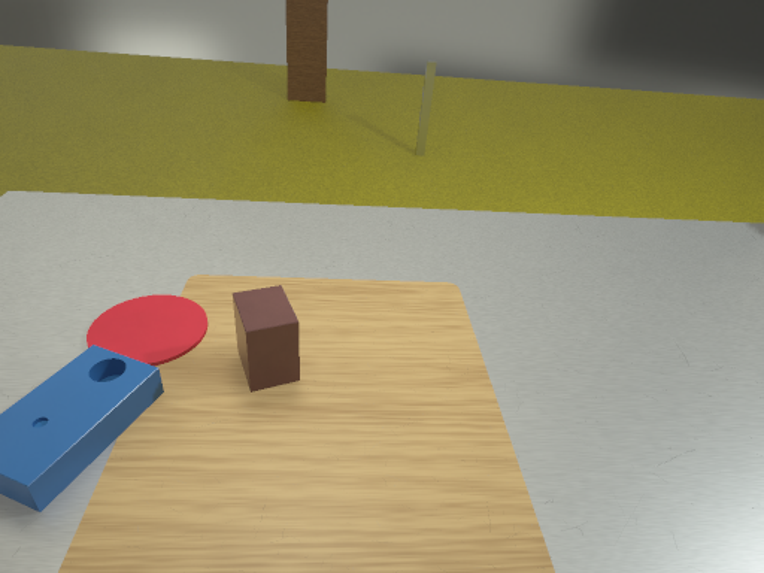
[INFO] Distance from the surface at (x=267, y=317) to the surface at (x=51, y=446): 0.16 m
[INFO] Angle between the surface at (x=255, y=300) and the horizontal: 0°
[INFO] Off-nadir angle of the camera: 56°
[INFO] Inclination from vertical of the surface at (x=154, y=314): 90°
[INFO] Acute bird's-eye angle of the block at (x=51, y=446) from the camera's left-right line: 70°
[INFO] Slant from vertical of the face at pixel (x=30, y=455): 90°
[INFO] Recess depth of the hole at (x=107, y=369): 0.02 m
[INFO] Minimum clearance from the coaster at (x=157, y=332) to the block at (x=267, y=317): 0.04 m
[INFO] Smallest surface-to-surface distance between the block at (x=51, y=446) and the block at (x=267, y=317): 0.06 m
